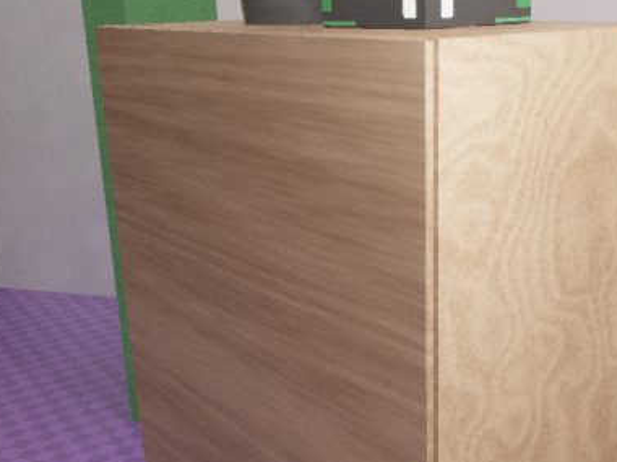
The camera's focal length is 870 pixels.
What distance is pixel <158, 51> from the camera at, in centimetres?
44.7 centimeters
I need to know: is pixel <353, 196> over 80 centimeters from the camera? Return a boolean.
False
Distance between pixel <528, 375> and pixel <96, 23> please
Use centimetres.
210.8 centimeters
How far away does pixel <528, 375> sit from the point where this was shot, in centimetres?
34.3 centimeters
